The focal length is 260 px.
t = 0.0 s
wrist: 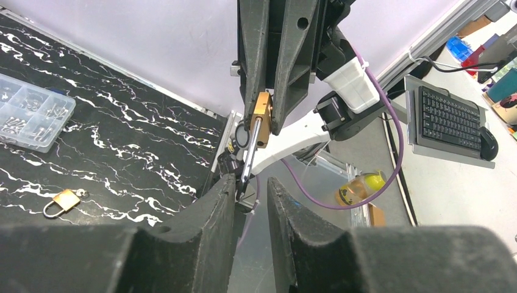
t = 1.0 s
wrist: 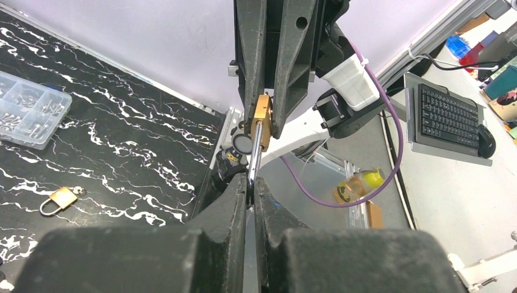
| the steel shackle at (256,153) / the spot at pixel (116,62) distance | 76.9 cm. |
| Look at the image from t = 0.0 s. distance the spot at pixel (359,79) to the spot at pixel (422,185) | 260.9 cm. |
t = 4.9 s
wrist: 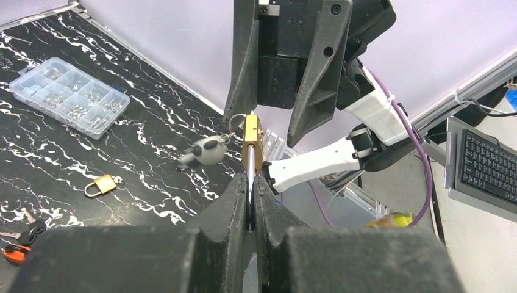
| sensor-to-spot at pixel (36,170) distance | 52.3 cm. |
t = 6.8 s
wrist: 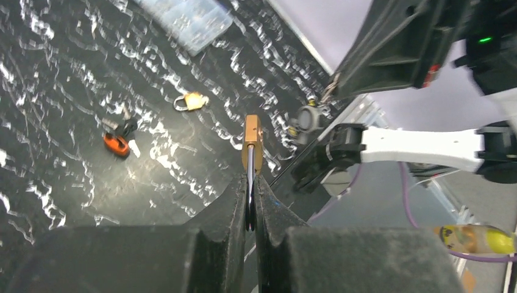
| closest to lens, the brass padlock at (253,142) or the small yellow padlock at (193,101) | The brass padlock. |
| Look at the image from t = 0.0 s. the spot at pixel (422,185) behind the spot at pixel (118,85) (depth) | 178.1 cm. |
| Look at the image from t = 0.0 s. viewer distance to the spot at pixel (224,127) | 84.1 cm. |
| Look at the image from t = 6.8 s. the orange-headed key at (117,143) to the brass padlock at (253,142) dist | 37.9 cm. |
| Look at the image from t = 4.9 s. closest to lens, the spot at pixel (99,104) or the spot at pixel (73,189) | The spot at pixel (73,189). |
